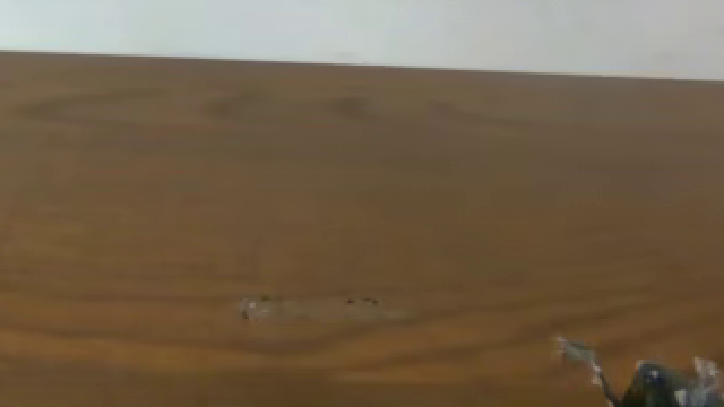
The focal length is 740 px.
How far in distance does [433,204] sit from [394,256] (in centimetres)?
6.2

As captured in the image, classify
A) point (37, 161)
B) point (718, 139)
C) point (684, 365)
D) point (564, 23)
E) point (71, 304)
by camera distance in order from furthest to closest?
1. point (564, 23)
2. point (718, 139)
3. point (37, 161)
4. point (684, 365)
5. point (71, 304)

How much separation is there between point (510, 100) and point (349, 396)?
34.5cm

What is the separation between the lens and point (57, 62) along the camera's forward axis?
0.560m

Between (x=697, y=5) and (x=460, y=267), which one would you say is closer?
(x=460, y=267)

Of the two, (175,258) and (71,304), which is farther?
(175,258)

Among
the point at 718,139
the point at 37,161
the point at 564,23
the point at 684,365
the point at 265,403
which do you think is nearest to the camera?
the point at 265,403

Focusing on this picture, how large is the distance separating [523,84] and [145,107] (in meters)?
0.310

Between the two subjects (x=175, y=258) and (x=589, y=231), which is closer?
(x=175, y=258)

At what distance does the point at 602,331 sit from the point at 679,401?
0.306 metres

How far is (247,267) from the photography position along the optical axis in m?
0.383

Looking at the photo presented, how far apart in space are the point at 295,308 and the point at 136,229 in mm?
105

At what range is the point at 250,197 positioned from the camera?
43.9cm

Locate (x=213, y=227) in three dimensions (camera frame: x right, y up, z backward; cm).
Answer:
(-8.4, -1.3, -40.7)

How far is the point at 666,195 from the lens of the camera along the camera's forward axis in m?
0.504

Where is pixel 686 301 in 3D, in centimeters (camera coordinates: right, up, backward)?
(16.4, -5.0, -41.5)

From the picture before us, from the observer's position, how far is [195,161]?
463mm

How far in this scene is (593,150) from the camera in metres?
0.547

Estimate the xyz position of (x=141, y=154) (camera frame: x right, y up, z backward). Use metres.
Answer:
(-0.144, 0.032, -0.462)

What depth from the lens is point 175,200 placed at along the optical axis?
426mm

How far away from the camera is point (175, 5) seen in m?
0.571

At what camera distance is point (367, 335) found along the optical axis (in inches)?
13.99

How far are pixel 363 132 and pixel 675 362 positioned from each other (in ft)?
0.804
